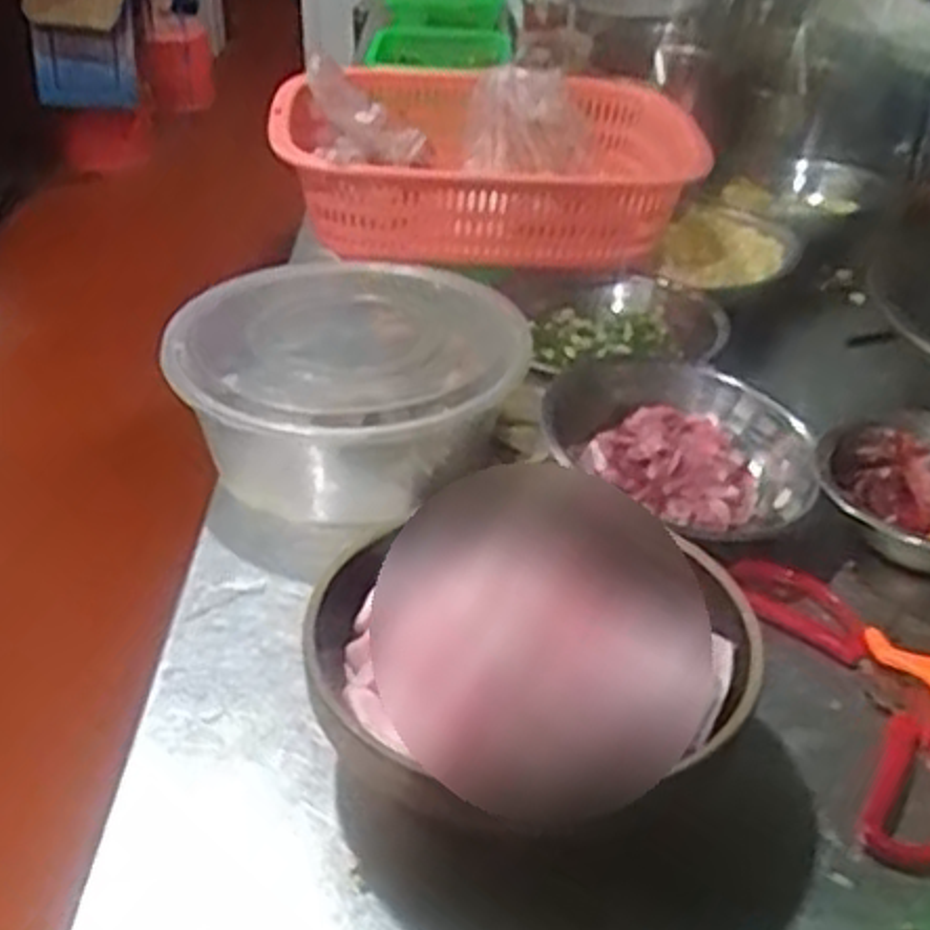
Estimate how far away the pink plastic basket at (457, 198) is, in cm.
97.4
